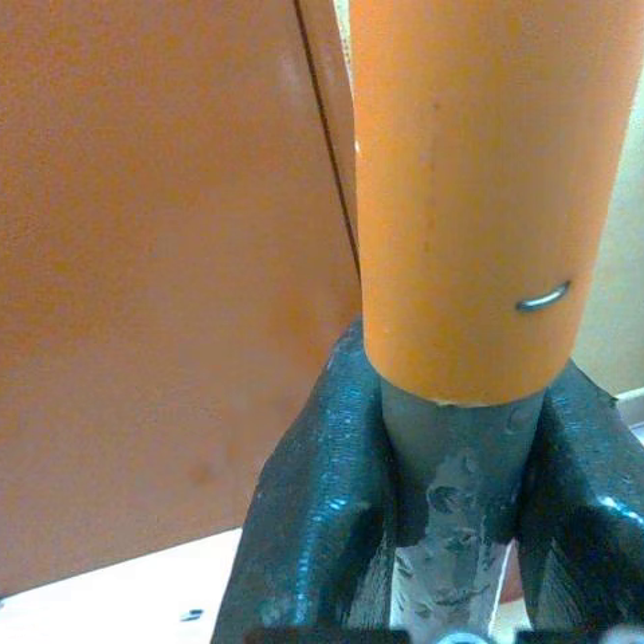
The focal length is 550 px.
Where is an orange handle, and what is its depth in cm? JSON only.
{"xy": [493, 103], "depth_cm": 5.0}
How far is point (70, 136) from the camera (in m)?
0.575
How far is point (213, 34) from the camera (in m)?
0.555
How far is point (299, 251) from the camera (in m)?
0.720
